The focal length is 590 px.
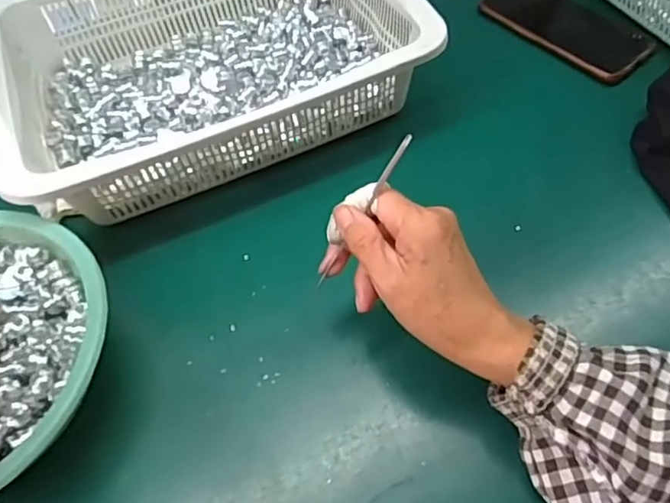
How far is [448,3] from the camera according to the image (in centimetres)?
59.2

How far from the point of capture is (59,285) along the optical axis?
0.41m

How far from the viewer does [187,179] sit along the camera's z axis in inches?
18.02

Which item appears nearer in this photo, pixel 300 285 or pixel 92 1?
pixel 300 285

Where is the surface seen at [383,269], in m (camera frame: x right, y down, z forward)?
(0.027, 0.009, 0.323)

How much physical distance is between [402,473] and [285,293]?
0.14 meters

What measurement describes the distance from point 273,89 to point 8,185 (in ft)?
0.69

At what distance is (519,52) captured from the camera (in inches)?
21.50

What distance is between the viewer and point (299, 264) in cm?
44.0

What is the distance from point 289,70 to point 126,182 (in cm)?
16.9

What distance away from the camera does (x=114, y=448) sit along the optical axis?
39.9cm

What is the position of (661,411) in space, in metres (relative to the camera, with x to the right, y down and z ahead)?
(0.169, 0.082, 0.302)

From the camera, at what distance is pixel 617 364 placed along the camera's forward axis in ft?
1.03

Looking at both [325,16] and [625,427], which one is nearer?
[625,427]

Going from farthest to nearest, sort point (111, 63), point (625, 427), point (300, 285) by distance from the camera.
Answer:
point (111, 63)
point (300, 285)
point (625, 427)

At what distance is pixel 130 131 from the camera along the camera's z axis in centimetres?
50.0

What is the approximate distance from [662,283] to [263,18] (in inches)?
16.62

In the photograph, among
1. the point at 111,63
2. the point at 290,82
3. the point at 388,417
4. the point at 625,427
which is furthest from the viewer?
the point at 111,63

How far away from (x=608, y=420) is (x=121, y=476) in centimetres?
28.7

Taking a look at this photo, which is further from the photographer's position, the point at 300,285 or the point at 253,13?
the point at 253,13

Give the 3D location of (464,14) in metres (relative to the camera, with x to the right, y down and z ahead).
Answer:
(0.133, -0.243, 0.580)

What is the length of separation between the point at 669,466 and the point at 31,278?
0.39m

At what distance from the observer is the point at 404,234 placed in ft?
1.05
